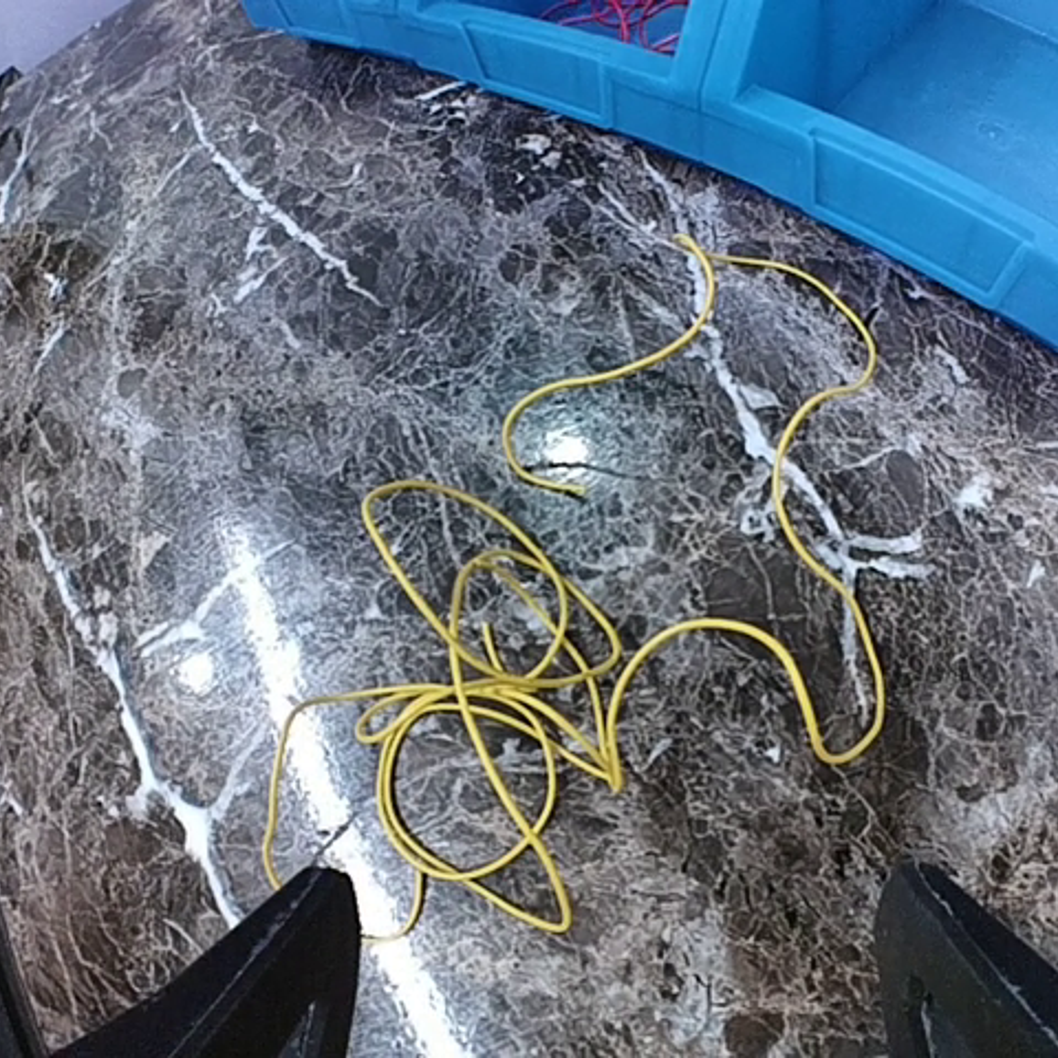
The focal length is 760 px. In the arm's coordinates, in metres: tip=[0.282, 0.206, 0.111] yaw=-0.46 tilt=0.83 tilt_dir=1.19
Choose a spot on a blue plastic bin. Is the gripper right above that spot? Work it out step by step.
Blue plastic bin: at (1028, 148)
Where the gripper would land: (652, 868)
Offset right in the picture ~ 0.168 m
Offset up in the picture ~ 0.262 m
Picture right, in the arm's axes = (cos(yaw), sin(yaw)) = (cos(-0.46), sin(-0.46)) = (0.896, -0.444)
Picture up, in the arm's axes = (-sin(yaw), cos(yaw)) = (0.444, 0.896)
Move = offset right * picture right + offset up * picture up = 0.168 * (0.896, -0.444) + 0.262 * (0.444, 0.896) = (0.267, 0.160) m
Goal = tip + move = (0.282, 0.206) + (0.267, 0.160) = (0.549, 0.366) m
Length of the move = sqrt(0.267**2 + 0.160**2) = 0.311 m
Lined up (within 0.02 m)? 0.311 >= 0.02, so no
